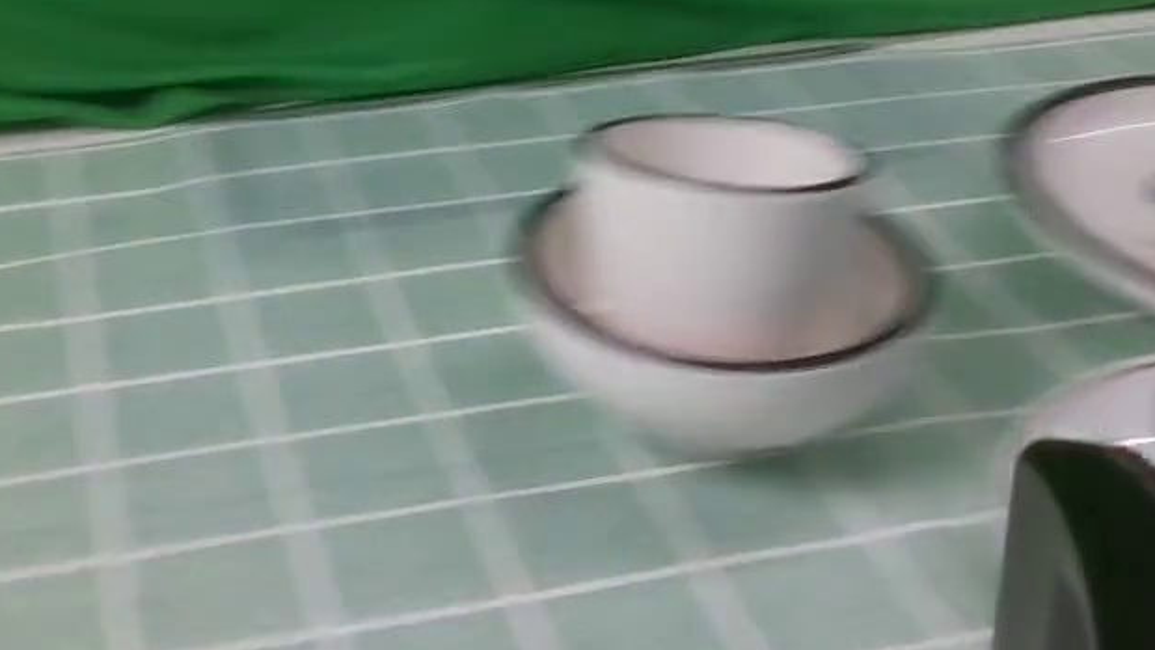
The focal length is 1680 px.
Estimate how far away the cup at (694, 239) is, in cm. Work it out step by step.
True span ~ 7.4 cm
Opposite edges: (580, 239), (861, 239)
Span in pixels = 861 - 580 = 281 px
Distance = focal length * true span / span in pixels = 1680 * 7.4 / 281 = 44.2 cm
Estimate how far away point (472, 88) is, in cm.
67.7
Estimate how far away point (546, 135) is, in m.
0.641
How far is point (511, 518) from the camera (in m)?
0.442
